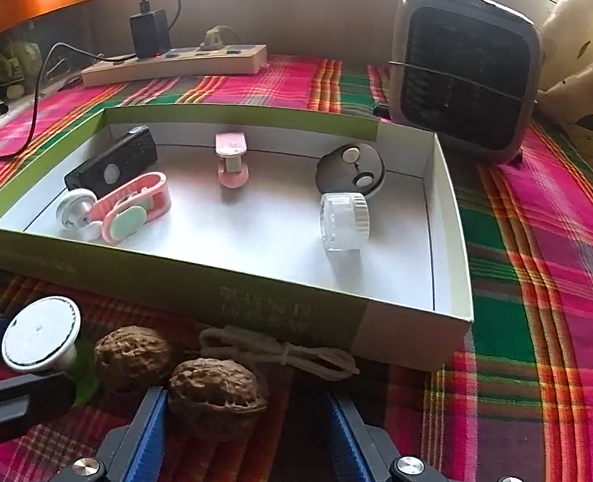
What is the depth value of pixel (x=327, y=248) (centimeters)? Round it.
approx. 18 cm
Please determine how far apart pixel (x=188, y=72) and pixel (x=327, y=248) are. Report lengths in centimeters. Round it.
approx. 36 cm
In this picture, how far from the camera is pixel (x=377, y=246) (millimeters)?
approx. 183 mm
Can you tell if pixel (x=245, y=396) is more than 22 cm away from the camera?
no
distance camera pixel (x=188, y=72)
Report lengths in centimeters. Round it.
approx. 42 cm
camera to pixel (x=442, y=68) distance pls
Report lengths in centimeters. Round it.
approx. 24 cm
